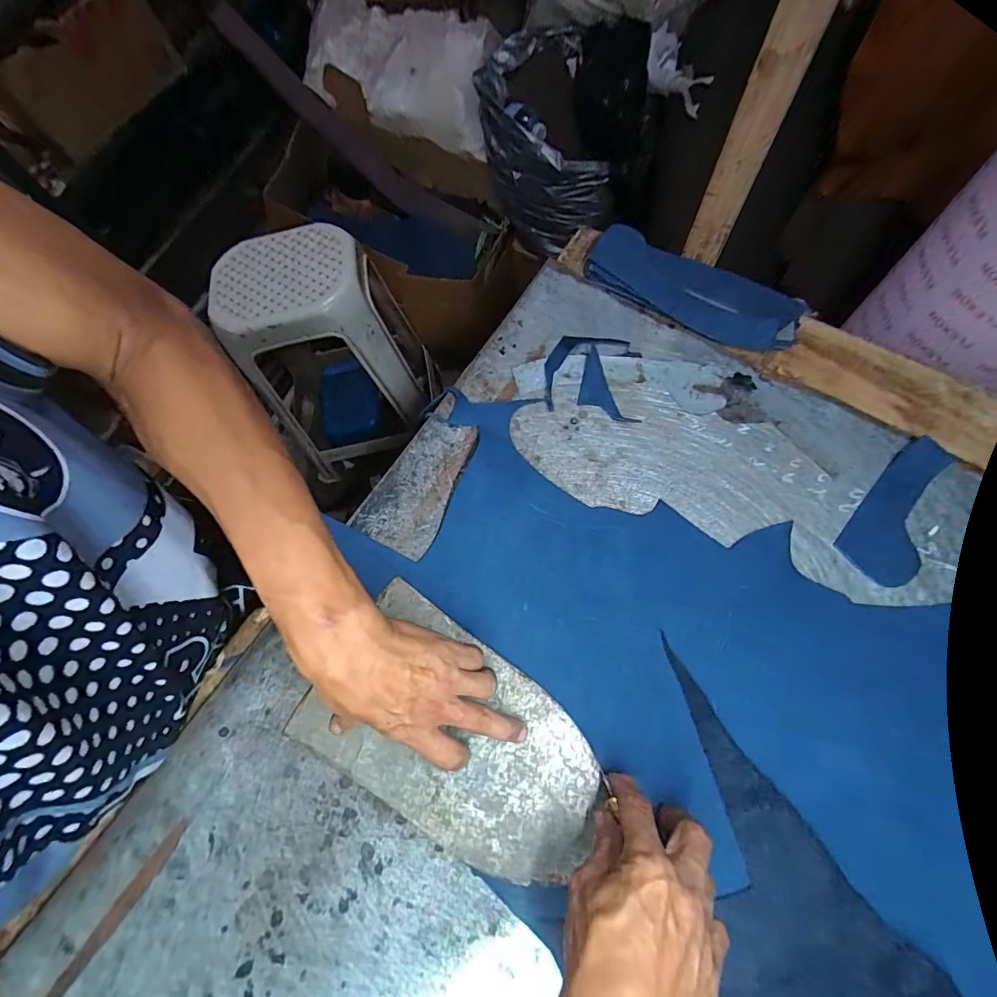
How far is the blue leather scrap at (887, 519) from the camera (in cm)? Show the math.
Edge pixels: (945, 451), (864, 574)
Physical size ≈ 13.4 cm
Apparent size = √((945 − 864)² + (574 − 451)²) = 147 px
Focal length ≈ 460 px
Depth = focal length × physical size ÷ apparent size = 460 × 13.4 ÷ 147 = 41.9 cm
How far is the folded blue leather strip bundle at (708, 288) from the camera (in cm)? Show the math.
Edge pixels: (589, 250), (793, 339)
Physical size ≈ 23.8 cm
Apparent size = √((793 − 589)² + (339 − 250)²) = 223 px
Depth = focal length × physical size ÷ apparent size = 460 × 23.8 ÷ 223 = 49.1 cm
